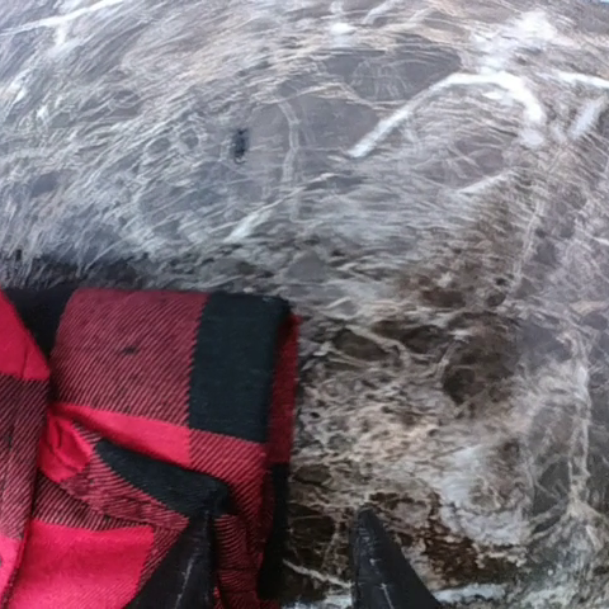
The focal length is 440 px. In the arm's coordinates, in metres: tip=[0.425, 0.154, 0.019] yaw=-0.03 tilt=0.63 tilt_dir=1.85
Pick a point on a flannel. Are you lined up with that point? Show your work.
Flannel: at (85, 438)
Spot straight below the gripper: (283, 526)
Gap right in the picture ≈ -0.043 m
Gap up in the picture ≈ 0.021 m
Picture right, in the arm's axes = (cos(yaw), sin(yaw)) = (cos(-0.03), sin(-0.03)) = (1.000, -0.030)
Picture up, in the arm's axes = (-sin(yaw), cos(yaw)) = (0.030, 1.000)
Move = gap right · picture right + gap up · picture up = -0.043 · (1.000, -0.030) + 0.021 · (0.030, 1.000) = (-0.042, 0.022) m
Target = tip + move = (0.425, 0.154) + (-0.042, 0.022) = (0.383, 0.176) m
Length of the move = √((-0.042)² + 0.022²) = 0.047 m
Lined up (within 0.02 m)? 0.047 ≥ 0.02, so no
